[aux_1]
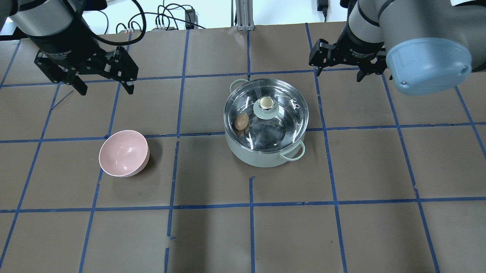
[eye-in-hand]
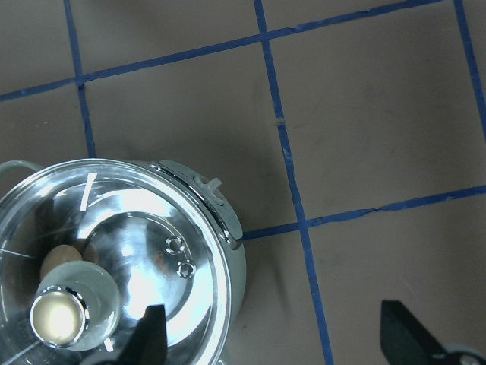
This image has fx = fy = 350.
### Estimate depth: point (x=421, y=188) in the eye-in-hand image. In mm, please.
Approximately 420 mm.

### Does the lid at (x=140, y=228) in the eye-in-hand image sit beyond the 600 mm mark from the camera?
No

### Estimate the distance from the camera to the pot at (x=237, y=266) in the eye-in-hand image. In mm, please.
336 mm.

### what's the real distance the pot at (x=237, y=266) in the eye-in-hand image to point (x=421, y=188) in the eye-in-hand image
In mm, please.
I'd say 244 mm.

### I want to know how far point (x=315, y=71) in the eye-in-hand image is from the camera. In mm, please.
433 mm from the camera.

